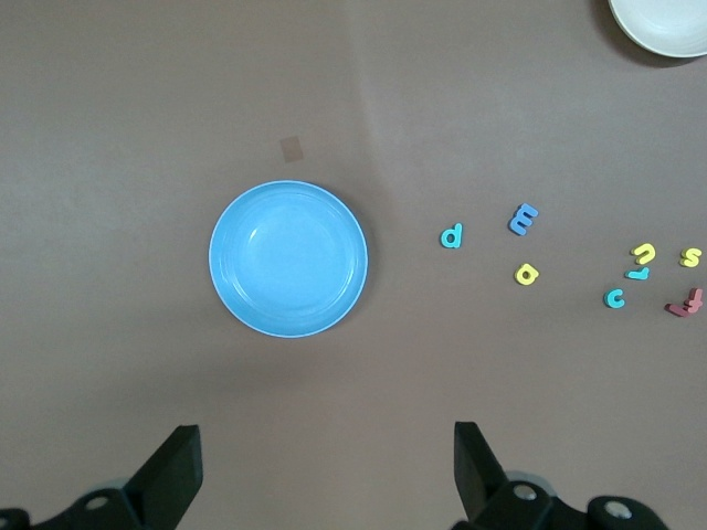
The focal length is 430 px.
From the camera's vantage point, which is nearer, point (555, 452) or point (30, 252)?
point (30, 252)

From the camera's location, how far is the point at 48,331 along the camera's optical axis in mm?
570

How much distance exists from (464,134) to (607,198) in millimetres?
202

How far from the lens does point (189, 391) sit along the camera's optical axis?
0.581 m

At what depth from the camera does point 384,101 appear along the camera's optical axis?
0.530 m

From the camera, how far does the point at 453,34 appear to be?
1.703 ft

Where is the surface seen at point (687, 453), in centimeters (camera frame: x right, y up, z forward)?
(46.1, -25.6, 59.2)

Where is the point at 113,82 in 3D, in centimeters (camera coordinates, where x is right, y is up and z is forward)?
(-30.3, 23.3, 52.7)

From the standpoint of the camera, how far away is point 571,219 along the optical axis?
0.550m

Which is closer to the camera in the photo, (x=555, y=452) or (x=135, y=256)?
(x=135, y=256)

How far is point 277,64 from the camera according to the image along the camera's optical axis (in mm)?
524

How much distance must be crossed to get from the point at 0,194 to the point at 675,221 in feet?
2.858

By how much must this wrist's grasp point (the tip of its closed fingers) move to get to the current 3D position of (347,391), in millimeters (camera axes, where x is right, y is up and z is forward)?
(-3, -103, 417)

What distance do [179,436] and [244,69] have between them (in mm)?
496

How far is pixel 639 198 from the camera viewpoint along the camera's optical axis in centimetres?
54.6

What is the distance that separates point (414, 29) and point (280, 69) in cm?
17.2

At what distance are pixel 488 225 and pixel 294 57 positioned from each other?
32.1 centimetres

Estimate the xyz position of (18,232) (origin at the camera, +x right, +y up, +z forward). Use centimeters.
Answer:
(-44.1, 4.9, 55.2)

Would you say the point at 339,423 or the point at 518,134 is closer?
the point at 518,134

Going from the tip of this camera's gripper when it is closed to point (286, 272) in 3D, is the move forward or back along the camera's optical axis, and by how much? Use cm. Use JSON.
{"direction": "forward", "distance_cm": 39.2}

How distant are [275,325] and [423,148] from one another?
29.4cm

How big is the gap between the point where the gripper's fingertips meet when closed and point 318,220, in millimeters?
405

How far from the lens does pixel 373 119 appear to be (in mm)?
533

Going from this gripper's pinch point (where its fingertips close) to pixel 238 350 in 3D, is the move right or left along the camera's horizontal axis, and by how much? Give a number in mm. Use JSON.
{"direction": "left", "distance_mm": 149}

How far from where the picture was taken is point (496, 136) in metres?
0.536
